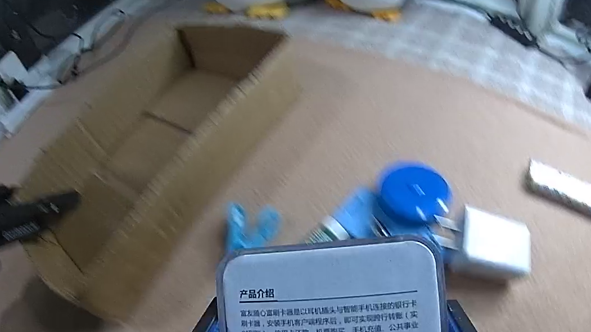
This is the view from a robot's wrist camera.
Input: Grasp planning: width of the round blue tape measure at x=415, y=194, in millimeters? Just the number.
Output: 49
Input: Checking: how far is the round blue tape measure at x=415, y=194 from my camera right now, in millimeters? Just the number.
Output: 224
